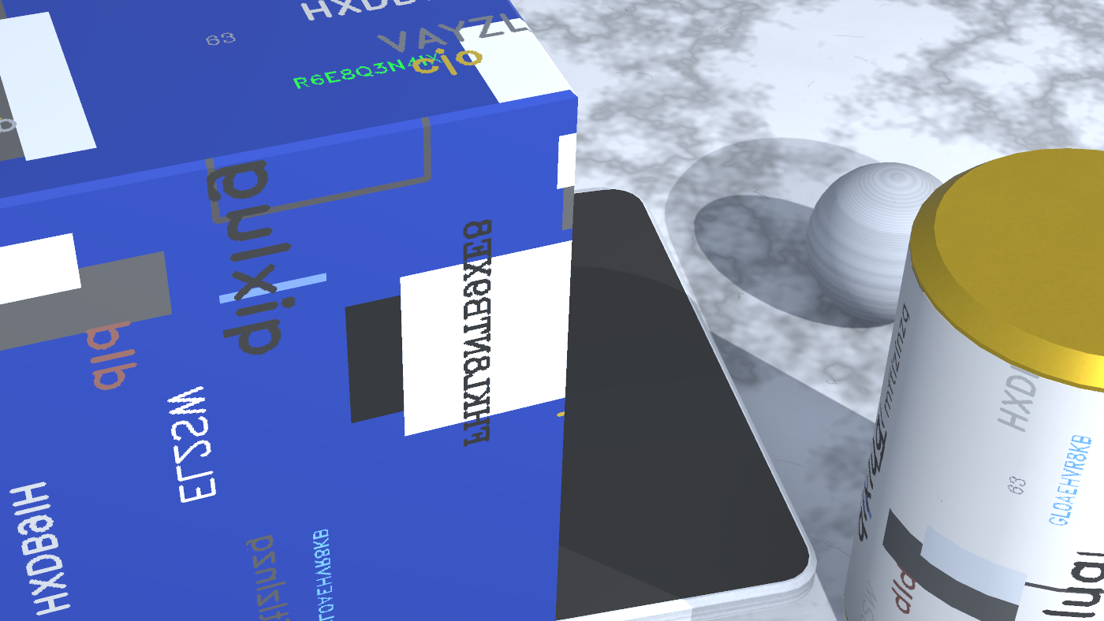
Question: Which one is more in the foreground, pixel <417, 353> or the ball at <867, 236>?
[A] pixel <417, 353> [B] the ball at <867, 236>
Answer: A

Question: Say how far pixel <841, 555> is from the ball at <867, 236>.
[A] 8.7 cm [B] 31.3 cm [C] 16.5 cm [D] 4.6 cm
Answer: A

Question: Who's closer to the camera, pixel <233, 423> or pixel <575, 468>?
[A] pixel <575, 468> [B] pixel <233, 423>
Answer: B

